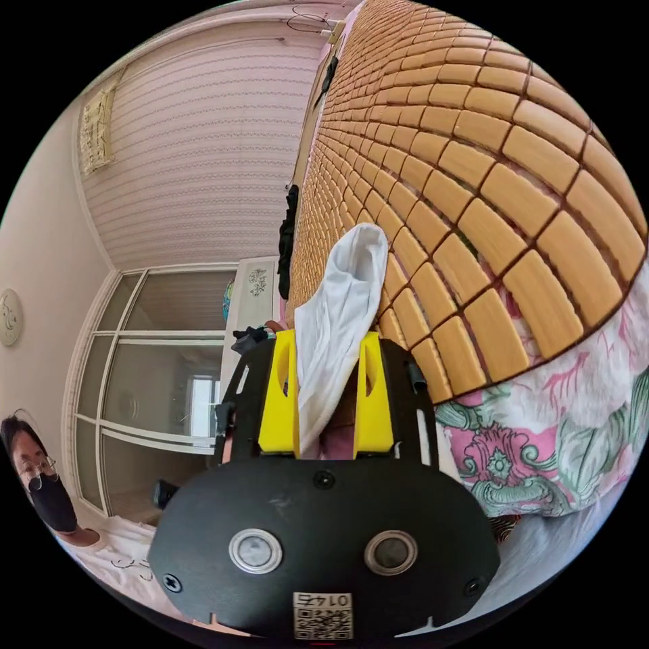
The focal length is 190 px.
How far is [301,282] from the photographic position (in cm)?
63.8

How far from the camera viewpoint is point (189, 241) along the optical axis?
161.1 cm

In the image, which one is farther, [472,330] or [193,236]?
[193,236]

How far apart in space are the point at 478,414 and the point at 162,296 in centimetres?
262.8

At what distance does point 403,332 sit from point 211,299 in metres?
2.320

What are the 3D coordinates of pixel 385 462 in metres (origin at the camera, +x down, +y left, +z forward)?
(0.039, -0.018, 0.048)

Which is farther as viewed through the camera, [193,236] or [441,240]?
[193,236]

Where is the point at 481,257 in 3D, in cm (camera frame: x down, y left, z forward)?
(-3.4, -7.1, 6.5)

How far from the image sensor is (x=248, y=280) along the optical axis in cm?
182.1

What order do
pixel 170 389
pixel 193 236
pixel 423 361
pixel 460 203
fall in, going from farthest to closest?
1. pixel 193 236
2. pixel 170 389
3. pixel 423 361
4. pixel 460 203

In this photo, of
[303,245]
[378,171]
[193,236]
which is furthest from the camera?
[193,236]

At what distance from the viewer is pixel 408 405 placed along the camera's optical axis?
0.231 feet

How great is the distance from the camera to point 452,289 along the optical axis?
8.3 centimetres

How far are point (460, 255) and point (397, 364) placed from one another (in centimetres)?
6.4

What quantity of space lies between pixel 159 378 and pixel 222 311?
3.337 ft

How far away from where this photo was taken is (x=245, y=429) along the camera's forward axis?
0.062m

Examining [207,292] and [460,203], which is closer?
[460,203]

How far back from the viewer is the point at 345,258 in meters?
0.153

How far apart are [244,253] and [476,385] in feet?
7.639

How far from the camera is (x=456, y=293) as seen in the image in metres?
0.081

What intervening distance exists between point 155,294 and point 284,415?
8.668 ft

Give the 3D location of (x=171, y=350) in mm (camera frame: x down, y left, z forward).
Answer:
(171, 1452, 1440)

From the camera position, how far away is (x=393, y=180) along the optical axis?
0.121 meters
